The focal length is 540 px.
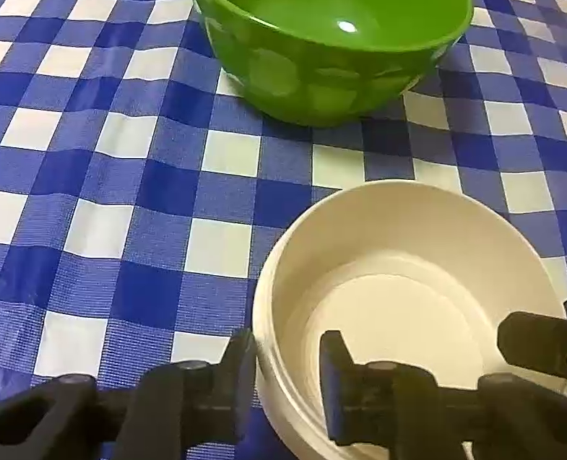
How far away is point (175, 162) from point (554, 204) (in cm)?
20.8

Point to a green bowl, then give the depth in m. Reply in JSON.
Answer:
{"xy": [329, 14], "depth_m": 0.318}

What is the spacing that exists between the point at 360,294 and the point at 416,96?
0.543 feet

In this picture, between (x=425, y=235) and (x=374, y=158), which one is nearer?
(x=425, y=235)

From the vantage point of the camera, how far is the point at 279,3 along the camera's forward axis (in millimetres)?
311

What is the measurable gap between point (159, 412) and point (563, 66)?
15.12 inches

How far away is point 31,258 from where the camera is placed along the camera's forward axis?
220mm

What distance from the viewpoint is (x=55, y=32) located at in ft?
1.004

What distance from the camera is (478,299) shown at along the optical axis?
0.673 ft

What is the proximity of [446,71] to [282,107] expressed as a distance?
0.443 feet

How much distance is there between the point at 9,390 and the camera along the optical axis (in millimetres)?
187

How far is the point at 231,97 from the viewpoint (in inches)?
11.51

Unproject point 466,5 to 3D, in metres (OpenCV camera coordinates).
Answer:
(0.094, -0.114, 0.248)

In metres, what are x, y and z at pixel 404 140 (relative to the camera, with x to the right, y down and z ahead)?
(0.068, -0.050, 0.295)

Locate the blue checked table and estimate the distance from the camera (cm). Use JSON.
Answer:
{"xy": [51, 201], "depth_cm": 23.8}

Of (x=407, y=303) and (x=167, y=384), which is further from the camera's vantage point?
(x=407, y=303)

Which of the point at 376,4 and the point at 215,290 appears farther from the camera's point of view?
the point at 376,4

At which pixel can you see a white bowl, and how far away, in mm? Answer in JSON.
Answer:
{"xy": [397, 301], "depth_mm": 207}

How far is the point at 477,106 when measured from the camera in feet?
1.047

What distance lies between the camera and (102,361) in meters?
0.201
